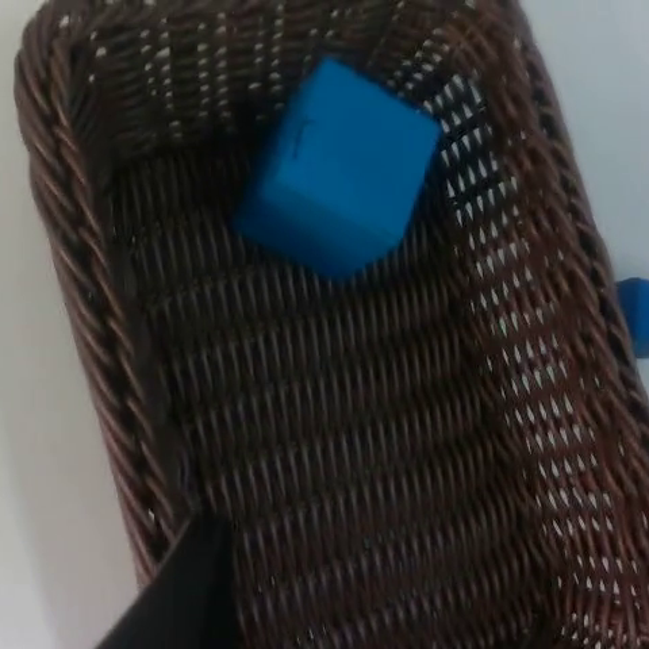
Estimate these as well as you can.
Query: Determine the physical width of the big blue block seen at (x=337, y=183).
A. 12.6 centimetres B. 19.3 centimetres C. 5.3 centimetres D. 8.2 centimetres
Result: C. 5.3 centimetres
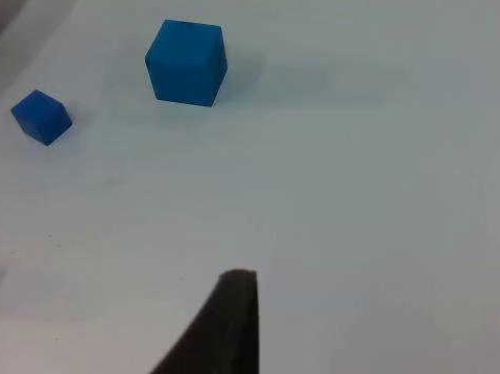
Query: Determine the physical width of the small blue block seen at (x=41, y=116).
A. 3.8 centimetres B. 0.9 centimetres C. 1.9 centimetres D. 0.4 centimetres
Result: A. 3.8 centimetres
